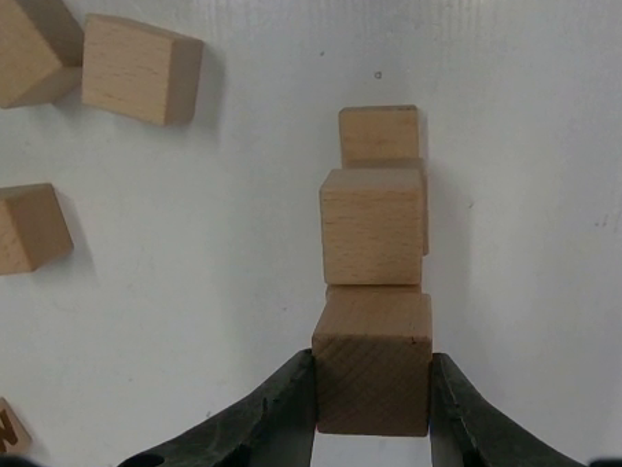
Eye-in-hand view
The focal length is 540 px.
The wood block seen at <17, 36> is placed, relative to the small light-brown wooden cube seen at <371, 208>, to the left in this shot.
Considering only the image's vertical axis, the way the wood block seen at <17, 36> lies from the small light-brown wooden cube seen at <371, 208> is up.
